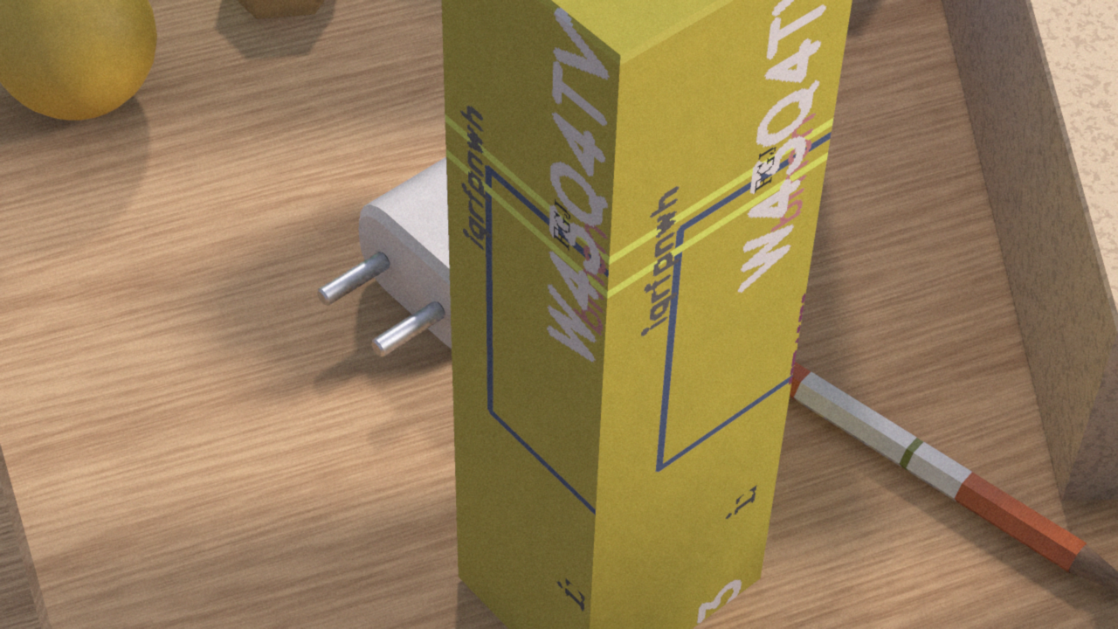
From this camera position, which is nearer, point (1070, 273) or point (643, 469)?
point (643, 469)

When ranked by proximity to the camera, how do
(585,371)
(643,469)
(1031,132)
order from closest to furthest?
(585,371)
(643,469)
(1031,132)

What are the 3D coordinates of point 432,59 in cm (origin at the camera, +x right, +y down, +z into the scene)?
(-3.1, -6.3, 54.1)

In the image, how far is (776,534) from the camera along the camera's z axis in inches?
17.69

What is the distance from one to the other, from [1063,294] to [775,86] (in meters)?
0.15

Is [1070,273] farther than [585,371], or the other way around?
[1070,273]

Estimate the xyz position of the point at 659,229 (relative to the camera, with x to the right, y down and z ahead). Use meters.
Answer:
(0.015, -0.013, 0.328)

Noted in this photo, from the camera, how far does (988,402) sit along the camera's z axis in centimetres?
47.3

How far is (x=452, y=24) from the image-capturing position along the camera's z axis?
1.066 ft

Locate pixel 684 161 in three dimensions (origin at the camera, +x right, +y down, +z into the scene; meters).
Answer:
(0.018, -0.023, 0.320)

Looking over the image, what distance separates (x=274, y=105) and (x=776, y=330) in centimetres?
19.5

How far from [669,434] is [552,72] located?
8.6 centimetres

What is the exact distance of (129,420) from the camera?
1.527ft

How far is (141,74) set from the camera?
512mm

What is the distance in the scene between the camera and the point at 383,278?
0.49 m

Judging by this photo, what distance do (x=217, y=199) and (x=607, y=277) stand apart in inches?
7.99

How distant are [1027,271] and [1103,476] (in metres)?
0.05

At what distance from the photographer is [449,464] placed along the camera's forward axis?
45.9 cm

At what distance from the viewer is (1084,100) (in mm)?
455

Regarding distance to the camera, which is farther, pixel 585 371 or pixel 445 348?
pixel 445 348

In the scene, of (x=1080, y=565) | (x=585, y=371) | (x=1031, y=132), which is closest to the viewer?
(x=585, y=371)

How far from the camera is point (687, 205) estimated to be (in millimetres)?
329

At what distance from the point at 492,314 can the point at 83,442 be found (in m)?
0.13
